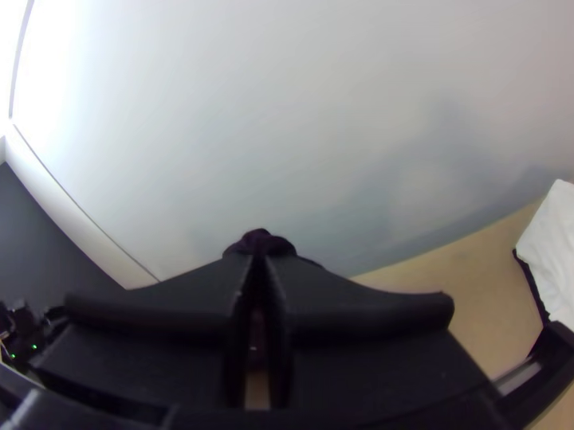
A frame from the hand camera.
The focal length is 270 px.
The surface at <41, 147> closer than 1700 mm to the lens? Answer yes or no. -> Yes
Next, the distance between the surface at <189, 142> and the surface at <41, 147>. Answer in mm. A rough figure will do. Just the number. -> 870
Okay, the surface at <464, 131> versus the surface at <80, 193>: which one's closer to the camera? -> surface at <464, 131>
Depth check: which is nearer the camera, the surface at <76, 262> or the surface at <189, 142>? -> surface at <189, 142>
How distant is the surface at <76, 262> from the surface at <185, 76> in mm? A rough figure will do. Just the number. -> 1550
